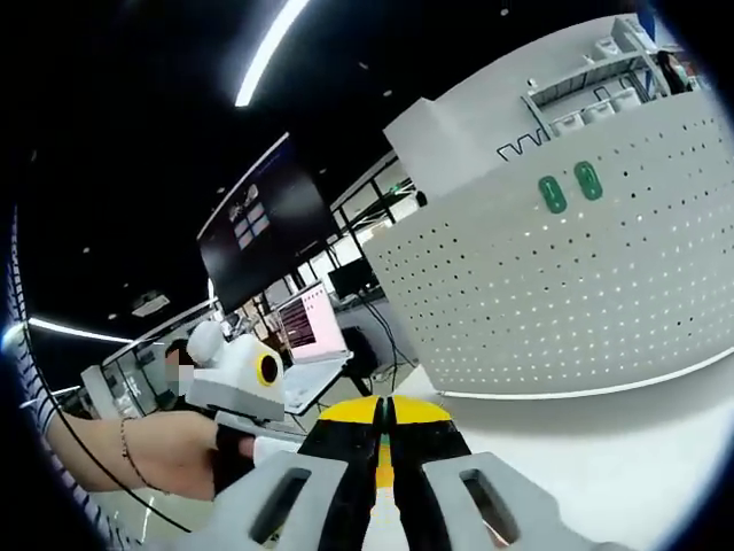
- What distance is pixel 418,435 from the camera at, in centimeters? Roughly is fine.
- I'd estimate 7 cm.
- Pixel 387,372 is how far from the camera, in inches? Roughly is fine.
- It's roughly 103 in from the lens.
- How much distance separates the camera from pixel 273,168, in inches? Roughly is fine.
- Pixel 273,168 sits about 23 in away.
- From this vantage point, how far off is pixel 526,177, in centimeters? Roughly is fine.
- 23 cm or so.
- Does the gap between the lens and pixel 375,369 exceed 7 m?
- No.
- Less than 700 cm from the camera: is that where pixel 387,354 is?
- Yes.
